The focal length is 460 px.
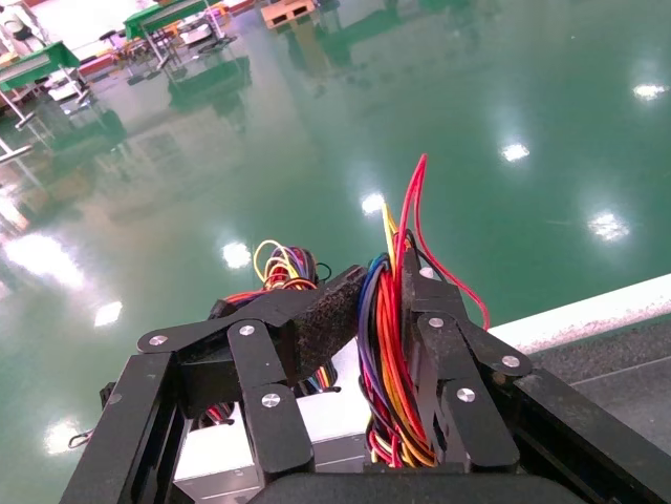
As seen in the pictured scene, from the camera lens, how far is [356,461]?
0.832 feet

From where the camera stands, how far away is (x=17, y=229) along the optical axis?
357.1cm

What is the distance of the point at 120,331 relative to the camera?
216.0 cm

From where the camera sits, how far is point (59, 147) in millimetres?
4913

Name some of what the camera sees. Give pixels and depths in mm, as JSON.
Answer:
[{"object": "green floor", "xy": [537, 84], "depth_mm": 2533}]

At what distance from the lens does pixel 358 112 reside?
310.4cm

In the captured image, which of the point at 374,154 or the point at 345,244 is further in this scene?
the point at 374,154

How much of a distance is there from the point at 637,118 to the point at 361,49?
2.655 m

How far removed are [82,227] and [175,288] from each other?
1353 millimetres

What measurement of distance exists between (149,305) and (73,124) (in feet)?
13.866

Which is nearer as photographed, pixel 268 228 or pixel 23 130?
pixel 268 228

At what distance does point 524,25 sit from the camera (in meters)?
3.247

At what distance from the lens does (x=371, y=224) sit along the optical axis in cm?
217.1

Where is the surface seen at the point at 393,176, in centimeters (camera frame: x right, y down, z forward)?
(30.6, -39.1, 238.3)

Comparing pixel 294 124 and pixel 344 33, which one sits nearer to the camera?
pixel 294 124

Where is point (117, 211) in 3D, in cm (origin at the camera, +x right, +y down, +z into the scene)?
(-148.7, -27.6, 320.1)

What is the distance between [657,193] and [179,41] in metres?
7.273

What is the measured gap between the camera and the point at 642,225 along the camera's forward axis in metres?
1.577
